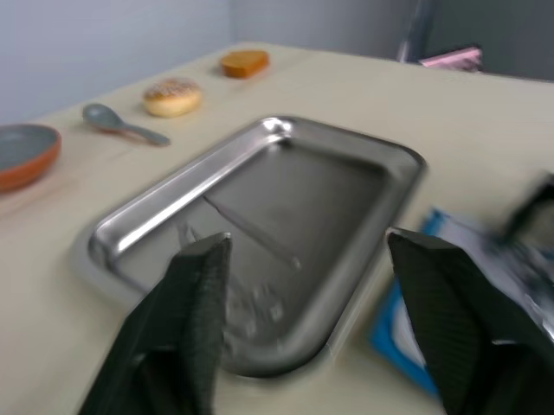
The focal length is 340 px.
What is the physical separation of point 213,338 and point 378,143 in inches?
12.96

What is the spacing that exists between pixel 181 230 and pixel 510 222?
10.46 inches

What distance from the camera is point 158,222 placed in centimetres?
29.6

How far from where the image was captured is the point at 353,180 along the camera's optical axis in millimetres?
343

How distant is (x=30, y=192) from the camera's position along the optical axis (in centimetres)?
34.6

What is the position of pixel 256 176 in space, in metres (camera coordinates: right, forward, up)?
(-0.024, 0.355, 0.030)

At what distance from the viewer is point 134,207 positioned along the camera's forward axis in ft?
0.934

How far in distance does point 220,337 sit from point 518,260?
0.254m

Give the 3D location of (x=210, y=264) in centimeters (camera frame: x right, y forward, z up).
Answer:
(-1.5, 7.6, -1.3)

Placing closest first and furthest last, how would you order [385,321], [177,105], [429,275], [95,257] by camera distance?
[429,275] → [385,321] → [95,257] → [177,105]

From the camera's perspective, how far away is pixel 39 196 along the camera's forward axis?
13.27 inches

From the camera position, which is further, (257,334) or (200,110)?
(200,110)

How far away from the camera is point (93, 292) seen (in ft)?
0.744

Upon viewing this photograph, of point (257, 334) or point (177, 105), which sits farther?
point (177, 105)

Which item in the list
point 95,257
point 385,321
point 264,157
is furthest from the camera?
point 264,157

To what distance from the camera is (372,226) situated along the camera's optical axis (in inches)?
11.13

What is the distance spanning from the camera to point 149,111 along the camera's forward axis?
49.7 centimetres

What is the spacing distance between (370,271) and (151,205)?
0.626ft

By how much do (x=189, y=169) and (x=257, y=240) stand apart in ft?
0.361

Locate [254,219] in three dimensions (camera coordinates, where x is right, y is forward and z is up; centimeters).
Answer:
(-2.2, 29.9, -1.2)

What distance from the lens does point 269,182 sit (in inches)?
13.59

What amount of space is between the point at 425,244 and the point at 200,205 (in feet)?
0.850

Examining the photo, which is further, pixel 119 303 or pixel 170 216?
pixel 170 216
